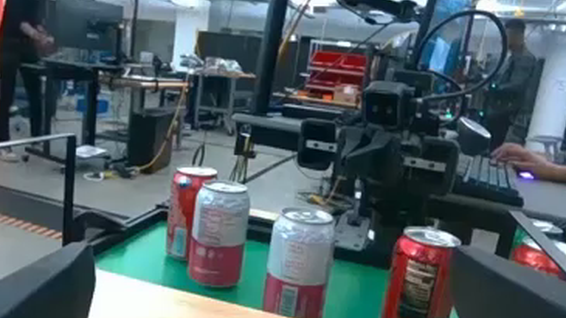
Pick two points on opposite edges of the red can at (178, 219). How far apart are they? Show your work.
True size ≈ 13.0 cm
Endpoints: (166, 253), (198, 166)
Apparent size = √((198 − 166)² + (253 − 166)²) = 93 px
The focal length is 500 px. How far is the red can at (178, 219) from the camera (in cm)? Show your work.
Depth = focal length × true size / apparent size = 500 × 13.0 / 93 = 69.9 cm
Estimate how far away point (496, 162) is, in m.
1.348
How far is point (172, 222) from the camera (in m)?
0.677
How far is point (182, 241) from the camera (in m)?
0.668
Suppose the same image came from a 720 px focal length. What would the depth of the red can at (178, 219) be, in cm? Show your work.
Depth = focal length × true size / apparent size = 720 × 13.0 / 93 = 100.6 cm
